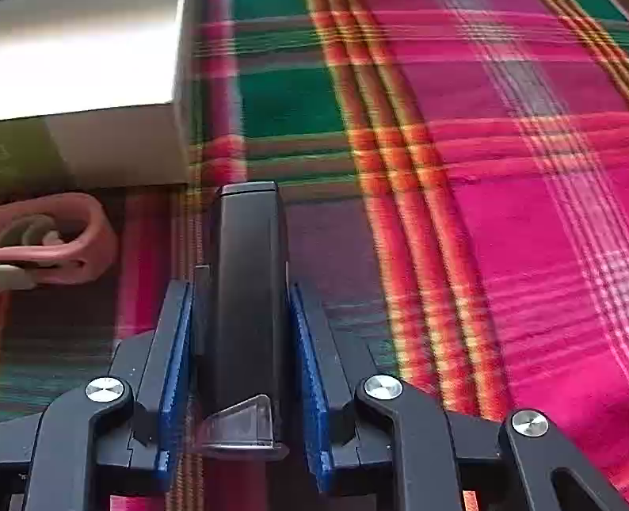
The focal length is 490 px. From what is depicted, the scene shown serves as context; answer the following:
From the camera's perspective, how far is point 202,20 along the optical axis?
0.198 meters

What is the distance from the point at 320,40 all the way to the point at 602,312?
15.3 cm

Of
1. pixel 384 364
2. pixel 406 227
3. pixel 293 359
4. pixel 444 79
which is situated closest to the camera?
pixel 293 359

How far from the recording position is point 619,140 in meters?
0.176

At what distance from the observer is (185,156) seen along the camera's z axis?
0.457 feet

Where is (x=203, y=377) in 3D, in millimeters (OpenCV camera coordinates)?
(-23, 27, 101)

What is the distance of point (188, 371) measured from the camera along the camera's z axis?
99mm

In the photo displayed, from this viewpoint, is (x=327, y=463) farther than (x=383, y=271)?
No

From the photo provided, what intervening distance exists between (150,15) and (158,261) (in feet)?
0.420

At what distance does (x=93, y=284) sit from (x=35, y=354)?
0.027m

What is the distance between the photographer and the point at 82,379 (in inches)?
4.62

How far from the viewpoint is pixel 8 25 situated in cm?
19.0

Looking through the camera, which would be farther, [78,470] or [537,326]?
[537,326]

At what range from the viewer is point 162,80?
0.172 metres

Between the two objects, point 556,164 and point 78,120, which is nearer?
point 78,120

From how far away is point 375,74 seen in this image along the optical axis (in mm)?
184

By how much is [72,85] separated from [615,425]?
22.7 centimetres

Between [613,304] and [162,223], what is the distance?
148mm

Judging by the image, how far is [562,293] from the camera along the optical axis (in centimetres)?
13.9

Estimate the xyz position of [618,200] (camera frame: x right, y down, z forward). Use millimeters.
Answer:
(117, -15, 159)

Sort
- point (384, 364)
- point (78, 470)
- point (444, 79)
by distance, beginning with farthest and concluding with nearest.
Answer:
point (444, 79) > point (384, 364) > point (78, 470)

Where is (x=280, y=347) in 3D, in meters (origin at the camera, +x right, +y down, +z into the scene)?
(-0.007, 0.020, 0.102)
